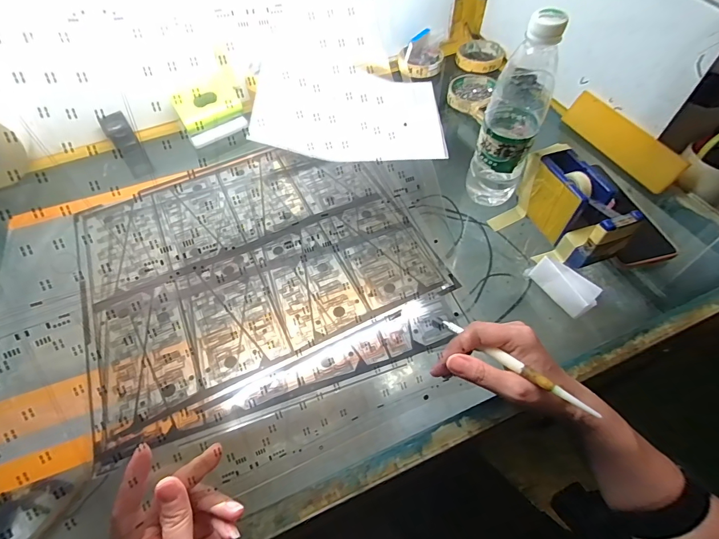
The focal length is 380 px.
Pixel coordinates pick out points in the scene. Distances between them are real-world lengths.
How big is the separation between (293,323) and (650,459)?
0.348 metres

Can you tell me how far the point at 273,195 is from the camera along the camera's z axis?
55.2cm

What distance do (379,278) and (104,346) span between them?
12.66 inches

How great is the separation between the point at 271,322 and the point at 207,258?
0.136 metres

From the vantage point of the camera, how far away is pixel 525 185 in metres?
0.499

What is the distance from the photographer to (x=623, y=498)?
1.155 feet

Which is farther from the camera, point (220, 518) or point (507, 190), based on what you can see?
point (507, 190)

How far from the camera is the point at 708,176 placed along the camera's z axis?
0.526 meters

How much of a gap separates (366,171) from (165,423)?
415 millimetres

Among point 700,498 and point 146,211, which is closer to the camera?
point 700,498

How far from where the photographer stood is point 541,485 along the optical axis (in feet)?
3.612

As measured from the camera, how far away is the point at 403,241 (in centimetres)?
49.7

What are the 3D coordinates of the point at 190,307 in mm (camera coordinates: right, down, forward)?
(-202, 45, 451)

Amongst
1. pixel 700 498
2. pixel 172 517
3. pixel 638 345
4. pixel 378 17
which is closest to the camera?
pixel 172 517

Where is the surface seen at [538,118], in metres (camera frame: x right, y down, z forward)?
(0.207, -0.176, 0.451)

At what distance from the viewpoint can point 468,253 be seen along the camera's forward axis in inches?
27.27

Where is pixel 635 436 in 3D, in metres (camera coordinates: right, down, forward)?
(0.235, 0.143, 0.343)

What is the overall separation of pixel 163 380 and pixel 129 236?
0.745ft

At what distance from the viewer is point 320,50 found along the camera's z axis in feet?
0.951

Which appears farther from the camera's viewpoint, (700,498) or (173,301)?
(173,301)

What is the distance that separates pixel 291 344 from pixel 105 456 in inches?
7.89

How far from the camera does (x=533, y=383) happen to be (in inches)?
12.83

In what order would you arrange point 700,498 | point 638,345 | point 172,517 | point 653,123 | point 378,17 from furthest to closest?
point 378,17
point 653,123
point 638,345
point 700,498
point 172,517
